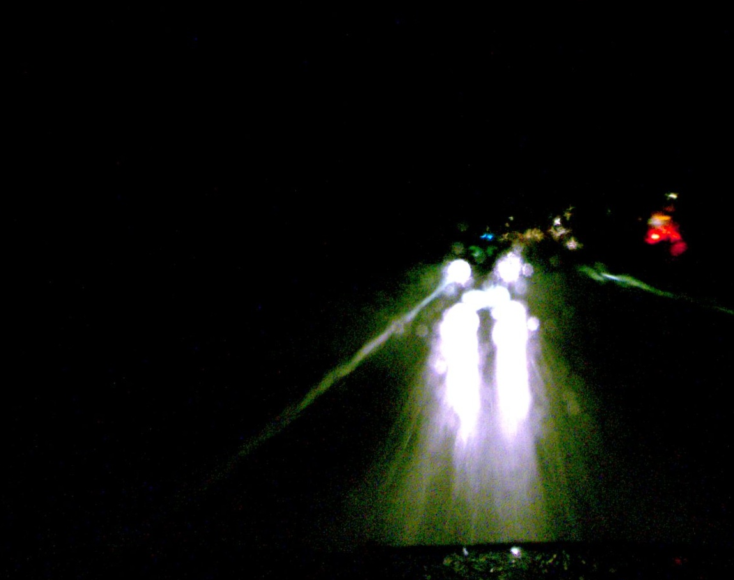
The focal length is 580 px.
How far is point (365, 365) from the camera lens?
869cm

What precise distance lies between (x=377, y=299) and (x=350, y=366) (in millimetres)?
7473

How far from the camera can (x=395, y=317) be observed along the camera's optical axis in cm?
1304

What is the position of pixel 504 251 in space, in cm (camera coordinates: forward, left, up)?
(1864, -442, 123)

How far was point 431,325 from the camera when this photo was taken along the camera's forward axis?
40.7 feet

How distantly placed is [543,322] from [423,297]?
629 centimetres

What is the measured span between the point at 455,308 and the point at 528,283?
293 inches

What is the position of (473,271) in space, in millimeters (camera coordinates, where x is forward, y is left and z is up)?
(16021, -2913, 511)

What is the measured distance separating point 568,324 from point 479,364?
3676 mm

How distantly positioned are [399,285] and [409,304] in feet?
13.9

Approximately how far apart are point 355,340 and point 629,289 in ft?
36.3

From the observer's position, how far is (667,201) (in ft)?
53.7

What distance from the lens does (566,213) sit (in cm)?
5541

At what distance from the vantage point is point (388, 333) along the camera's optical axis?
35.5ft

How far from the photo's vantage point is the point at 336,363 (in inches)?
312

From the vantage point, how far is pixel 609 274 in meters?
22.4

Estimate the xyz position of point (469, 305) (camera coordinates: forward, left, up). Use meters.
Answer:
(16.05, -2.80, -0.44)

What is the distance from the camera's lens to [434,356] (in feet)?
29.0
